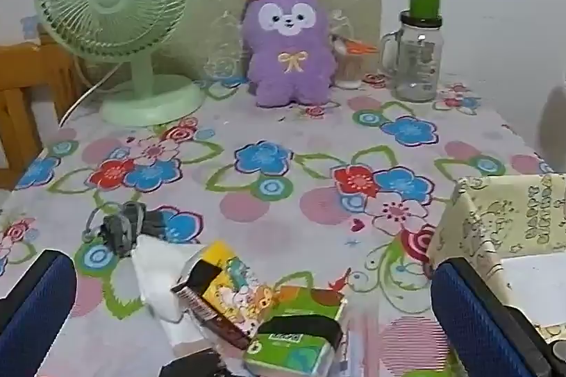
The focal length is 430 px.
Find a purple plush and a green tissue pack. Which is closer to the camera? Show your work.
Purple plush: pixel (291, 46), depth ~ 64.9 cm
Green tissue pack: pixel (291, 355), depth ~ 24.6 cm
Depths: 24.6 < 64.9
Answer: green tissue pack
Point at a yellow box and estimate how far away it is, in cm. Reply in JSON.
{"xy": [536, 223], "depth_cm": 31.1}
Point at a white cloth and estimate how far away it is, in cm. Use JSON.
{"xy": [159, 275], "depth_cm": 30.0}
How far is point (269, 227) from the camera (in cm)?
42.1
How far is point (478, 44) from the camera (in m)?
0.774
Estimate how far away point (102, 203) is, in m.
0.461
